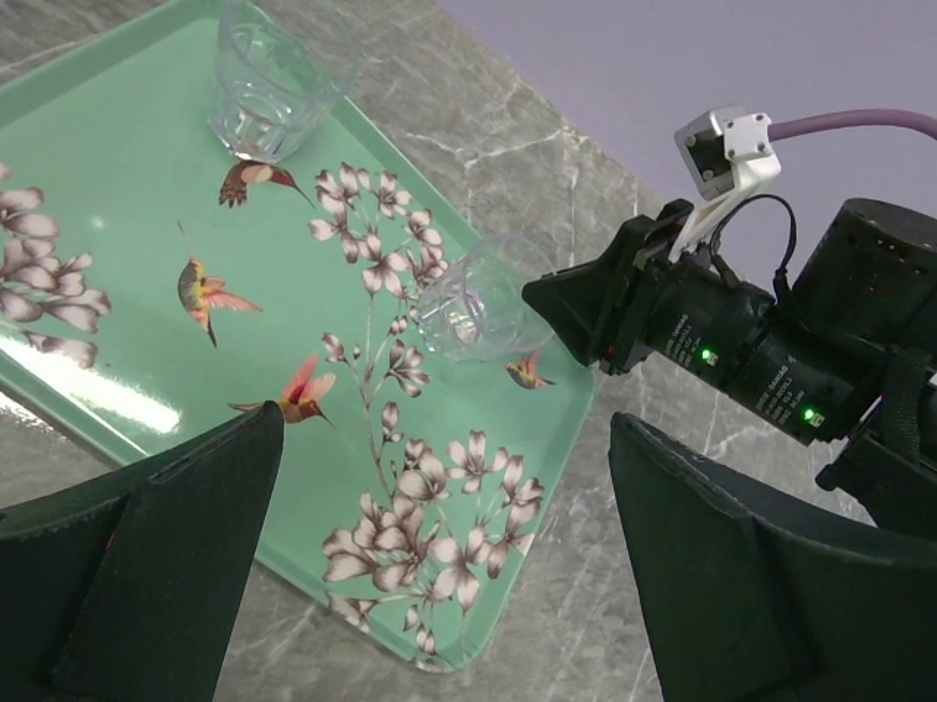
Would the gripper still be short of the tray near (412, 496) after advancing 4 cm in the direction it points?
yes
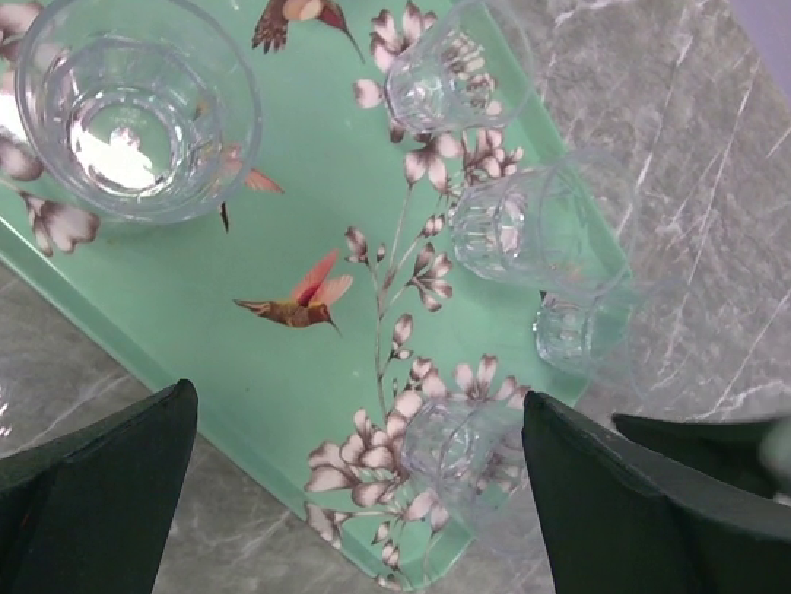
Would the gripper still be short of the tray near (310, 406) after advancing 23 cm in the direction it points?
no
